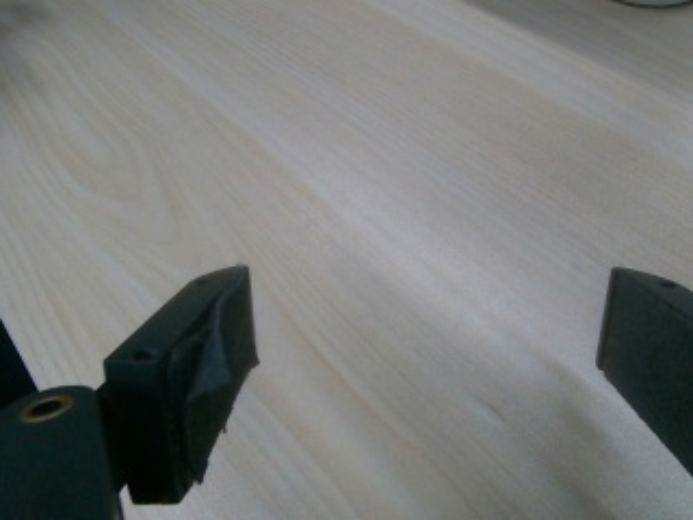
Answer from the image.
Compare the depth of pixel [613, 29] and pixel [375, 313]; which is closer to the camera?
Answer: Pixel [375, 313].
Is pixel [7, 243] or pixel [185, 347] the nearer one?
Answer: Pixel [185, 347].
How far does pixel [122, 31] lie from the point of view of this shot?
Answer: 9.6 inches.
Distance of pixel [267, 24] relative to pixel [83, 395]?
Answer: 7.8 inches.
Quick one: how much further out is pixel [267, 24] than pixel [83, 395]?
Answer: 6.0 inches.
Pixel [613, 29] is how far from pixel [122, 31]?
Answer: 8.9 inches.
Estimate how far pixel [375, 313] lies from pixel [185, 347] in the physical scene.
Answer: 3.2 inches.
